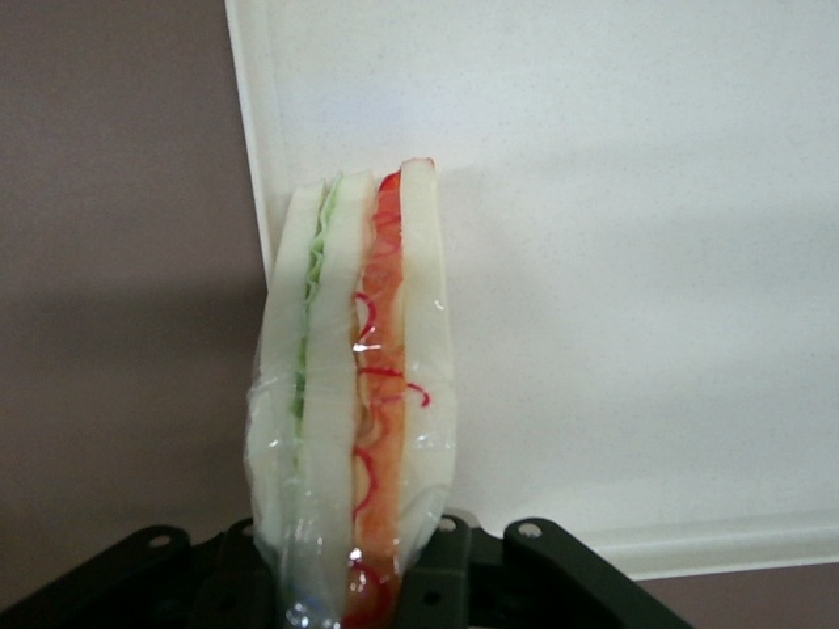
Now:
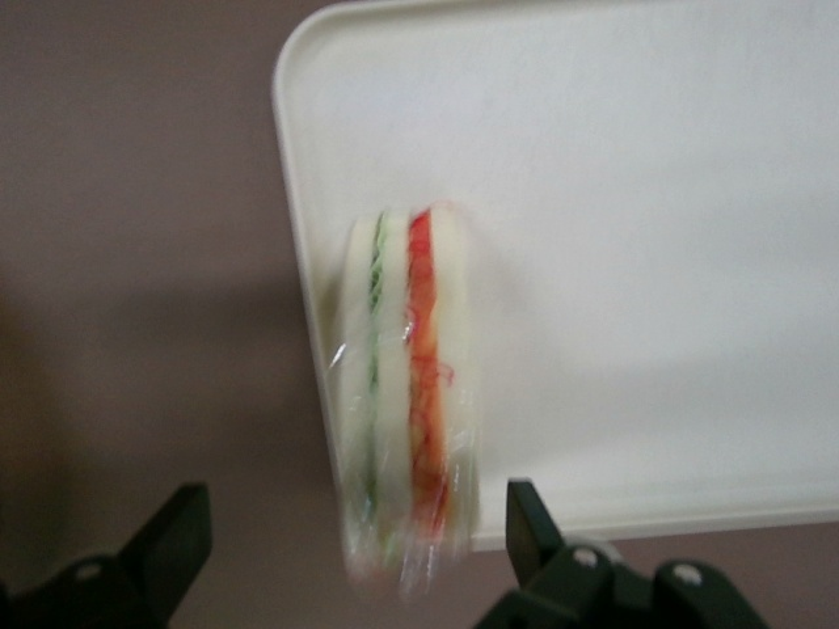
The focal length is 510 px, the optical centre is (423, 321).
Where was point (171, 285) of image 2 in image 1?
[78, 262]
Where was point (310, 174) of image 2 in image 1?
[268, 116]
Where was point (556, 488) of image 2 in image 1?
[577, 529]
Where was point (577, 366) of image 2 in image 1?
[608, 375]
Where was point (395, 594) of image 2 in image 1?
out of view
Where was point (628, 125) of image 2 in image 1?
[684, 65]
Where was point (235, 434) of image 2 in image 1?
[165, 462]
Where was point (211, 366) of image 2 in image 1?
[133, 372]
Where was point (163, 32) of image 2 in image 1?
out of view
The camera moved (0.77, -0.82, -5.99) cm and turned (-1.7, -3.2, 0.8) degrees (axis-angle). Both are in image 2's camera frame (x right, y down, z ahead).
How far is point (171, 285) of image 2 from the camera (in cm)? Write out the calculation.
Same point in image 1: (78, 262)
Lens distortion: small
With the camera's turn undone = (78, 262) rotated by (1.7, 3.2, -0.8) degrees = (116, 253)
Parallax in x = 116 − 171 = -55 px
Pixels from centre = 116 − 423 = -307 px
Depth = (focal length × move right − pixels from centre × move ahead) ÷ parallax = (510 × 0.77 − (-307) × (-5.99)) ÷ (-55) = (392.7 − 1838.93) ÷ (-55) = -1446.23 ÷ (-55) = 26.3 cm
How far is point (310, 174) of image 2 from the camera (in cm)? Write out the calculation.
Same point in image 1: (268, 116)
Lens distortion: small
With the camera's turn undone = (268, 116) rotated by (1.7, 3.2, -0.8) degrees = (294, 104)
Parallax in y = 104 − 174 = -70 px
Pixels from centre = 104 − 321 = -217 px
Depth = (focal length × move down − pixels from centre × move ahead) ÷ parallax = (510 × (-0.82) − (-217) × (-5.99)) ÷ (-70) = (-418.2 − 1299.83) ÷ (-70) = -1718.03 ÷ (-70) = 24.5 cm
